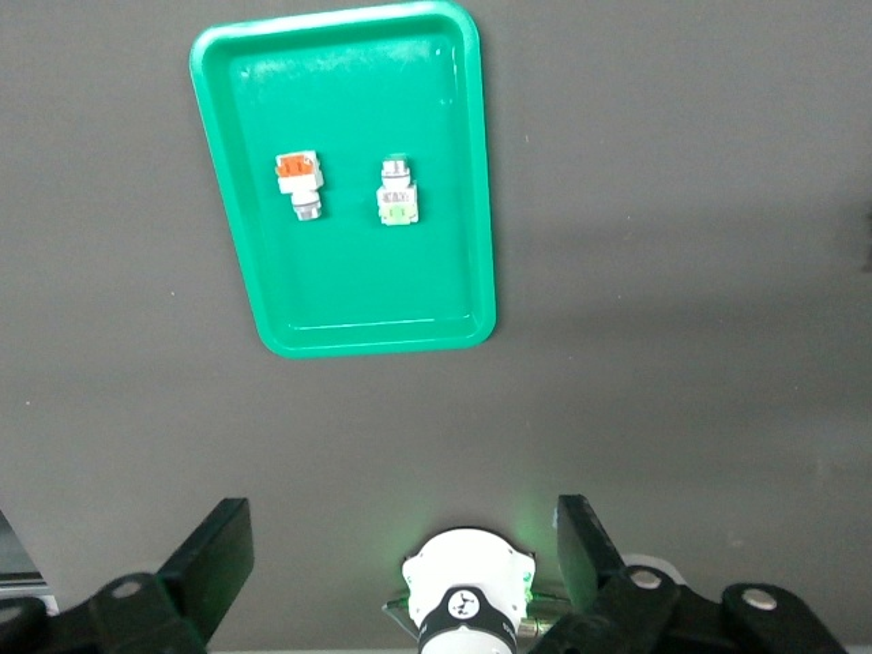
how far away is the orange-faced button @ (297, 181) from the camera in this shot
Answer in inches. 20
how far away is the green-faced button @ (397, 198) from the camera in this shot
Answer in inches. 20
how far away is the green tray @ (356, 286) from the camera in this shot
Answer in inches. 23
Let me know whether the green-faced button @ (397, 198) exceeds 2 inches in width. no
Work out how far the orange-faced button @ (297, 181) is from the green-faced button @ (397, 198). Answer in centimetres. 10
